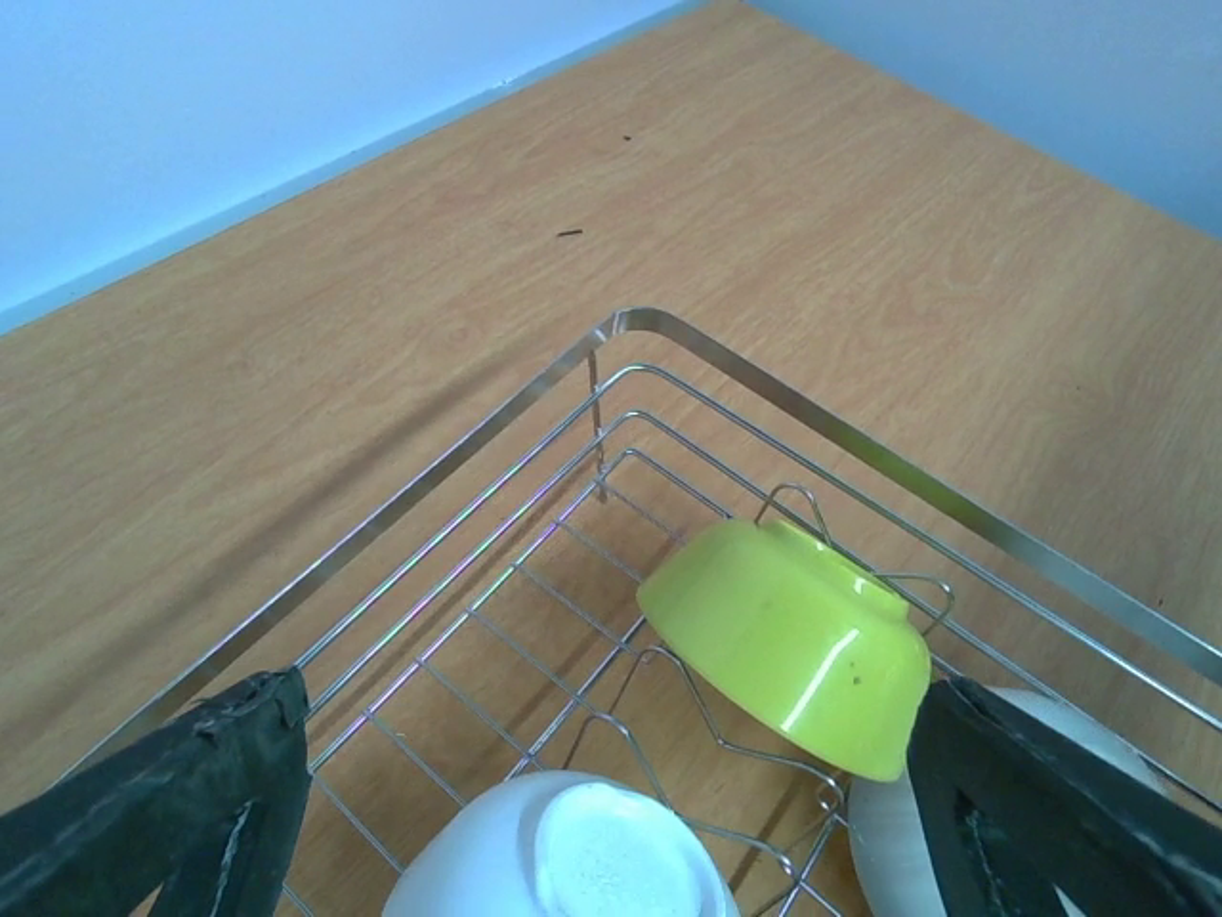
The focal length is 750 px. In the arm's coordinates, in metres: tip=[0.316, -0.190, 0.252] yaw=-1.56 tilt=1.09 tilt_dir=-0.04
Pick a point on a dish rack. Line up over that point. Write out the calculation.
Dish rack: pixel (640, 316)
Spot straight below the gripper: (569, 864)
Offset right in the picture ≈ 0.022 m
Offset up in the picture ≈ 0.210 m
Picture right, in the arm's axes = (cos(yaw), sin(yaw)) = (cos(-1.56), sin(-1.56)) = (0.011, -1.000)
Picture up, in the arm's axes = (-sin(yaw), cos(yaw)) = (1.000, 0.011)
Move = offset right * picture right + offset up * picture up = 0.022 * (0.011, -1.000) + 0.210 * (1.000, 0.011) = (0.210, -0.020) m
New position = tip + move = (0.316, -0.190) + (0.210, -0.020) = (0.526, -0.210) m
Distance to move = sqrt(0.210^2 + (-0.020)^2) = 0.211 m
Lined up already (within 0.02 m)? 0.211 >= 0.02, so no
